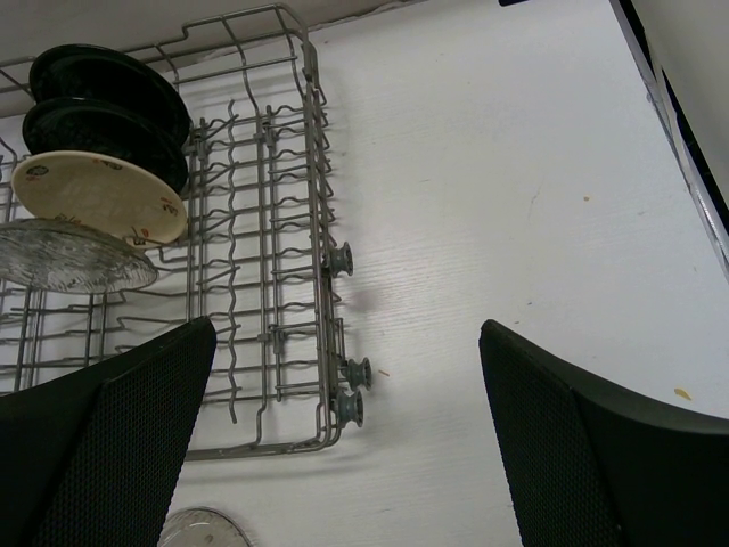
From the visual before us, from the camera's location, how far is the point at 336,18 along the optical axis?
53.9cm

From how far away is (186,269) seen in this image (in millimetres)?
485

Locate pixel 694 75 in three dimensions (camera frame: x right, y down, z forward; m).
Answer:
(0.333, -0.206, 0.445)

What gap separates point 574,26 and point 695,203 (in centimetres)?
23.5

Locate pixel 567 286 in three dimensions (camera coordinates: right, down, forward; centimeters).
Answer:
(19.3, 0.6, 42.2)

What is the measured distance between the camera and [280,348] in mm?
444

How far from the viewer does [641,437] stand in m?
0.064

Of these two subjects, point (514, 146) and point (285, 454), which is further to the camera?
point (514, 146)

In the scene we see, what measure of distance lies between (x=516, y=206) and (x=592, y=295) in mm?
112

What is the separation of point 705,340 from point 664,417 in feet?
1.341

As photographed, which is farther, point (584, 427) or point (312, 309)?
point (312, 309)

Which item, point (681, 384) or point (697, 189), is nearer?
point (681, 384)

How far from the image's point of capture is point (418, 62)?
20.03 inches

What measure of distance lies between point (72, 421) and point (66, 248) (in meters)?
0.370

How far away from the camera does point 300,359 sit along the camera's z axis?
1.443ft

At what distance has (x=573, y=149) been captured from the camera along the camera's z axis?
0.455 m

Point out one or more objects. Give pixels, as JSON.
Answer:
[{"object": "flat clear plate", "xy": [199, 530]}]

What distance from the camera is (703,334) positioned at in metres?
0.393
